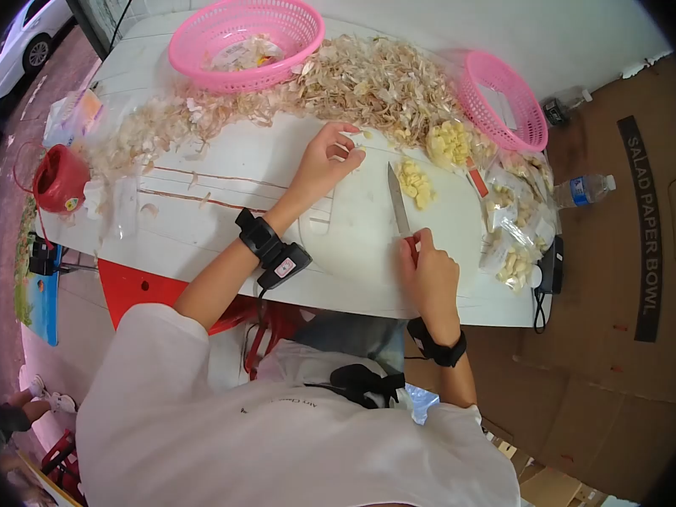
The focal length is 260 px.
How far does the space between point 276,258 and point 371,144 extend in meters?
0.240

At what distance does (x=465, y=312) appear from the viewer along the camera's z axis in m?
0.401

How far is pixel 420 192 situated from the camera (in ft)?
1.286

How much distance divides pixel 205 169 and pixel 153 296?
1.197ft

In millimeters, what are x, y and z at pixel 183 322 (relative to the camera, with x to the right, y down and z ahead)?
(-178, 80, 254)

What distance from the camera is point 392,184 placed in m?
0.379

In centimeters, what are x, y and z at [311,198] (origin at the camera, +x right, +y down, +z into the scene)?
(-3.2, -6.6, 30.5)

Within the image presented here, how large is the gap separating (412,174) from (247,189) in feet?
0.832

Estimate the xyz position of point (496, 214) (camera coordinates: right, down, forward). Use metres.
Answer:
(0.295, -0.071, 0.412)

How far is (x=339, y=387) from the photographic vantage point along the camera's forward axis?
0.395 meters

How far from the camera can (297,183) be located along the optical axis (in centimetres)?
30.4

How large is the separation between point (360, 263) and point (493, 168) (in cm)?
34.6

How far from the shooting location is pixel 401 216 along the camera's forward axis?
0.369 m

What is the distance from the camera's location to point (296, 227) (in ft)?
1.167

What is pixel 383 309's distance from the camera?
36.6 centimetres

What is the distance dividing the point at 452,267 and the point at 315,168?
0.219m

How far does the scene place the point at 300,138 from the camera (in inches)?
14.48

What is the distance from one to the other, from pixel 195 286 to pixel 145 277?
14.13 inches
